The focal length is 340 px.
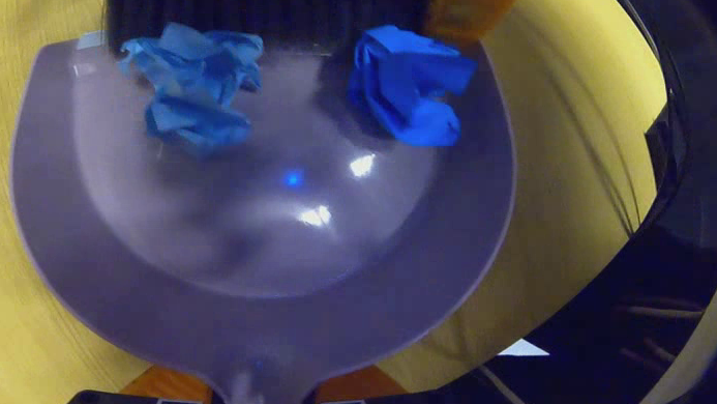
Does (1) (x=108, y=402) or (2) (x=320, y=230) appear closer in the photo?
(1) (x=108, y=402)

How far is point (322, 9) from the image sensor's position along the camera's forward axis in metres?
0.120

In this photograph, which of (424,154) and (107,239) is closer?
(107,239)

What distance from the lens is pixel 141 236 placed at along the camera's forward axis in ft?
0.370

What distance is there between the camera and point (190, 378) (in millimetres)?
81

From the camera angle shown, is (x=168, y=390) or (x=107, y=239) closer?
(x=168, y=390)

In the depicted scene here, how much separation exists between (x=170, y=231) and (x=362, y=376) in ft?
0.321

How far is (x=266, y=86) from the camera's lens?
121 mm

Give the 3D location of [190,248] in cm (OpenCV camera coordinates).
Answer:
(-6.7, 2.2, 12.0)

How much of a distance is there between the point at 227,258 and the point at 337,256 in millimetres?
46

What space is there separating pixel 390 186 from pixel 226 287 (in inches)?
3.33

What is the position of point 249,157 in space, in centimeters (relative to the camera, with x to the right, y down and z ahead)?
(-4.2, -2.0, 12.5)

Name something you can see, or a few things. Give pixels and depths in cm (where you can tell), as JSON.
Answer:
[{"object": "light blue crumpled paper", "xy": [192, 85]}, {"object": "dark blue crumpled paper", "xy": [408, 85]}, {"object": "dustpan", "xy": [263, 266], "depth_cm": 12.8}]

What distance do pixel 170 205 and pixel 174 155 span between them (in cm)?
2.3

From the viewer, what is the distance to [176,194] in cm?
11.7

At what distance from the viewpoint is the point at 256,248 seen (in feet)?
0.420

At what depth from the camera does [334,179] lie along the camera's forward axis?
0.138 m

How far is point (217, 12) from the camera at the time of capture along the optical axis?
10.8 cm
